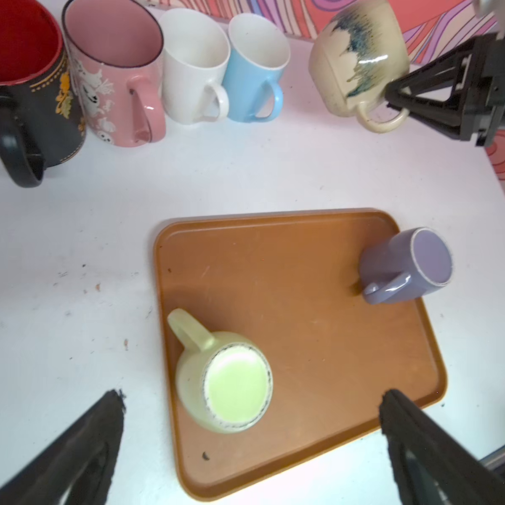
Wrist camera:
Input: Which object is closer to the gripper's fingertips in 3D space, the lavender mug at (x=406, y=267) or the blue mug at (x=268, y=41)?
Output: the lavender mug
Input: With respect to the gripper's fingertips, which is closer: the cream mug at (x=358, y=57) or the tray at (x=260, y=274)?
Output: the tray
